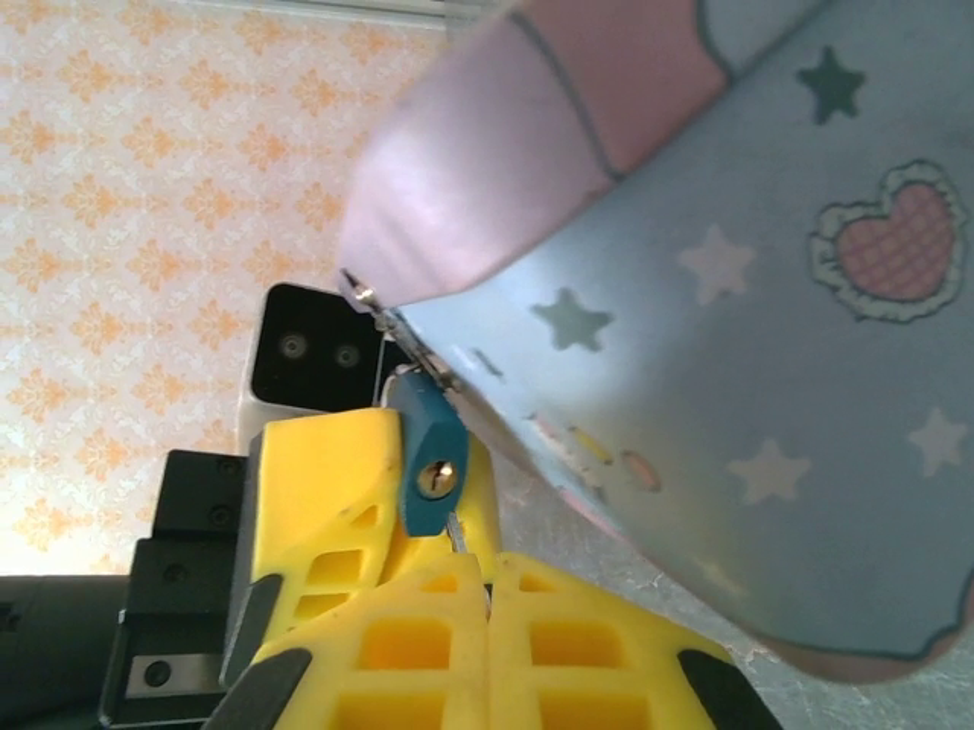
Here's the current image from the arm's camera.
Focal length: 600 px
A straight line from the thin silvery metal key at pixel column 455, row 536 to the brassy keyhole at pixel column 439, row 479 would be 1.5 cm long.
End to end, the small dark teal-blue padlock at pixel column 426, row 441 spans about 3.3 cm.
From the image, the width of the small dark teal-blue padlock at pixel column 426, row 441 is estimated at 1.2 cm.
